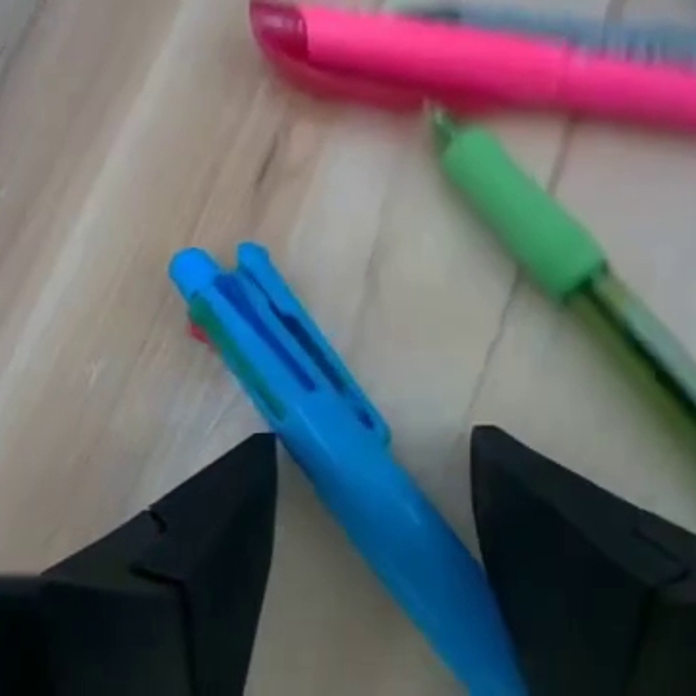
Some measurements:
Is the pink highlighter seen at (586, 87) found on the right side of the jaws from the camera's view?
yes
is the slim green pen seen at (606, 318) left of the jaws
no
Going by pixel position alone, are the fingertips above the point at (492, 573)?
yes
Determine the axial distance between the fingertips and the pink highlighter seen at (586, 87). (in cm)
about 1.7 centimeters
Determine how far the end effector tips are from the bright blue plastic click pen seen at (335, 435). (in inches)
about 0.7 inches
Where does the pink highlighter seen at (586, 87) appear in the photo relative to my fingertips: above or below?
above
